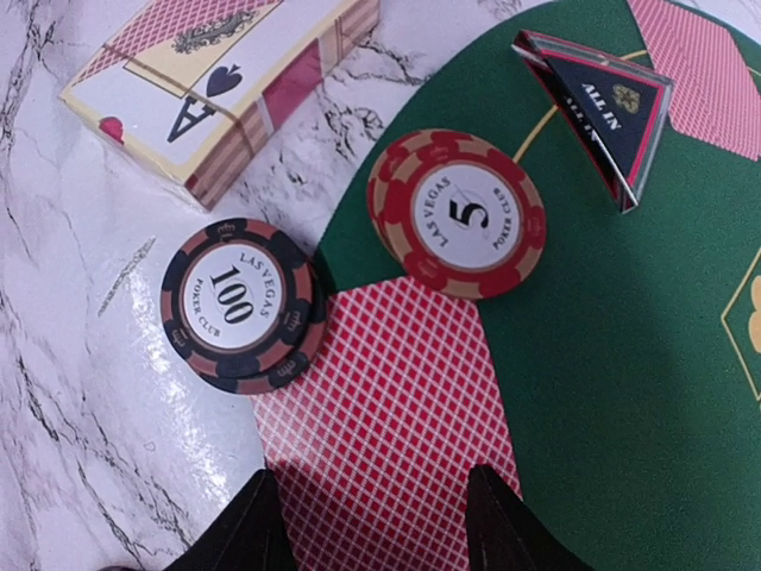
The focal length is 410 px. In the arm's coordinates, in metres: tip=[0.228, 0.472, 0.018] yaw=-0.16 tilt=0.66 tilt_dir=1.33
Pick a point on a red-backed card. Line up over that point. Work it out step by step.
Red-backed card: pixel (376, 437)
Going straight down, the gripper lands at: (374, 487)
Error right in the picture ~ 0.001 m
Error up in the picture ~ 0.013 m
Picture right, in the arm's axes = (cos(yaw), sin(yaw)) = (cos(-0.16), sin(-0.16)) = (0.987, -0.159)
Picture up, in the arm's axes = (-sin(yaw), cos(yaw)) = (0.159, 0.987)
Move = error right * picture right + error up * picture up = 0.001 * (0.987, -0.159) + 0.013 * (0.159, 0.987) = (0.003, 0.013) m
New position = tip + move = (0.228, 0.472) + (0.003, 0.013) = (0.231, 0.485) m
Distance to move = sqrt(0.003**2 + 0.013**2) = 0.013 m
Lined up already (within 0.02 m)? 0.013 < 0.02, so yes
